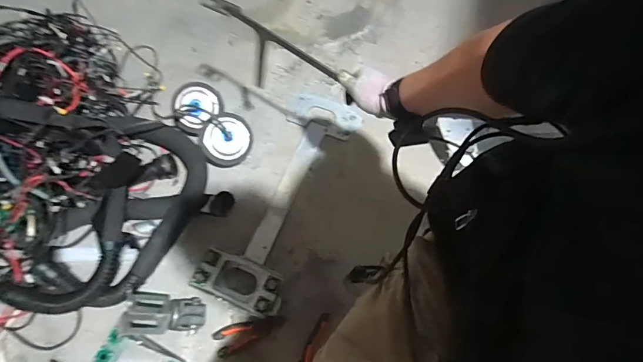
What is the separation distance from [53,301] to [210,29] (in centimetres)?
80.6

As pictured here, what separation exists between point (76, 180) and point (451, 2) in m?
1.139

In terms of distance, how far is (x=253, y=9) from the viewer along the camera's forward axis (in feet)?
3.924

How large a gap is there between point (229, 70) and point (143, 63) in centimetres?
25.1

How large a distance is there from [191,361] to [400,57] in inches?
36.63

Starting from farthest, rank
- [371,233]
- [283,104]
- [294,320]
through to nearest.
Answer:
1. [283,104]
2. [371,233]
3. [294,320]

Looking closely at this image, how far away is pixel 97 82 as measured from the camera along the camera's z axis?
1071 mm

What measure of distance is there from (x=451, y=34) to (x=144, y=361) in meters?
1.153

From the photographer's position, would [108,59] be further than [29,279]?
Yes

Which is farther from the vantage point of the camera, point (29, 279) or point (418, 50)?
point (418, 50)

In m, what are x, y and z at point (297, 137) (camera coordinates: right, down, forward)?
(-0.064, -0.113, 1.058)

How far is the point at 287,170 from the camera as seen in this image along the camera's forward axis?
1.026 meters

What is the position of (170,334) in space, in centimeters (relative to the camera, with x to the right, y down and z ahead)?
(-32.5, 33.0, 87.5)

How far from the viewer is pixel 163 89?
1119mm

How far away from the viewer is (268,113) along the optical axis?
1086 mm

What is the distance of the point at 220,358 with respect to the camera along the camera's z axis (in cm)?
87.7

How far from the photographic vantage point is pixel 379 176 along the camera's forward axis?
1.029 metres

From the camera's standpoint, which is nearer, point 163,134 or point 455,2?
point 163,134

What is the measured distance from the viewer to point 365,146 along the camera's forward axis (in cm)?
104.2

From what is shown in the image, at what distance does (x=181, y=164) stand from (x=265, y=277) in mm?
397

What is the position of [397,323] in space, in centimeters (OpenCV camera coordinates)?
(7.6, 14.3, 40.7)

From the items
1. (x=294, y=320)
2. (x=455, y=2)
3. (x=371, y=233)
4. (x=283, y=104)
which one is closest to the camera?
(x=294, y=320)

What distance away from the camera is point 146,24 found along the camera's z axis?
1201 millimetres
